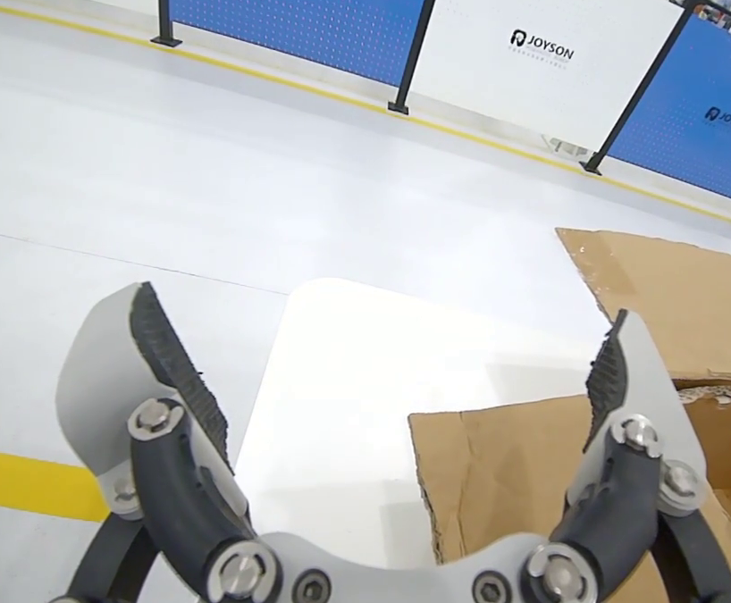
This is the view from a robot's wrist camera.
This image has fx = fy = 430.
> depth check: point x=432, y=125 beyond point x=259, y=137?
Yes
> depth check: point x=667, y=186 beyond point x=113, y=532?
Yes
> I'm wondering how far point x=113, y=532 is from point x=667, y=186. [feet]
12.8 ft
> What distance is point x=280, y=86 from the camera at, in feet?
8.5 ft
